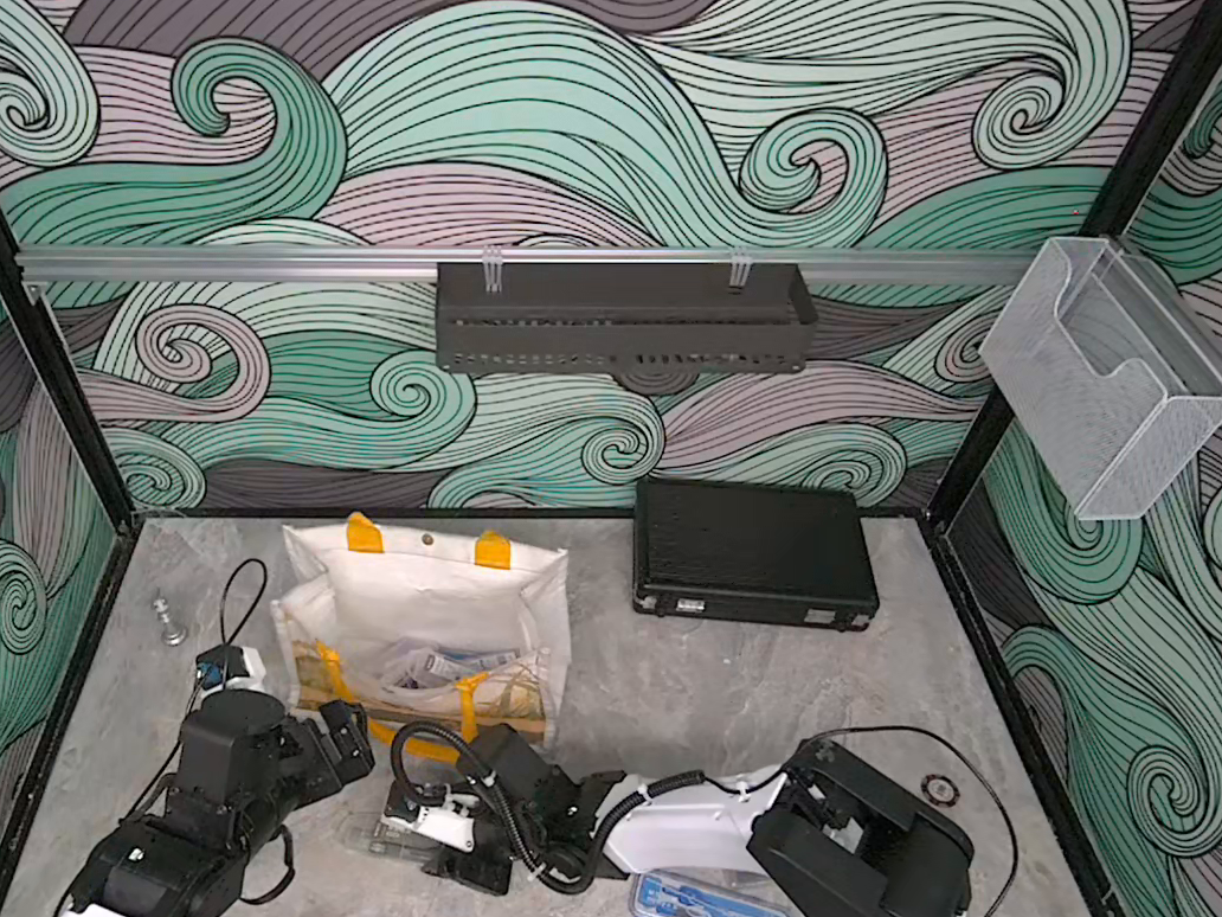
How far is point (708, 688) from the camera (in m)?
1.05
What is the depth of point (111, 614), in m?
1.13
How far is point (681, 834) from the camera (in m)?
0.59
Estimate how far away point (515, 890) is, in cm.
89.0
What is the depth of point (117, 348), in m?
1.08
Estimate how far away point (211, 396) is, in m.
1.13
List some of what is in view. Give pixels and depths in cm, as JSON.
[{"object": "small silver bolt", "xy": [173, 637], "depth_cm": 108.5}]
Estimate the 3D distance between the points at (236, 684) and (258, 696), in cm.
7.2
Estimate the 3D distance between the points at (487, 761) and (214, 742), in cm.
25.2
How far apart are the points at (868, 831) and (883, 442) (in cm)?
80.6
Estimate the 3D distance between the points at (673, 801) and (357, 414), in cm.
74.0
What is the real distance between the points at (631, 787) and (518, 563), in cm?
30.7
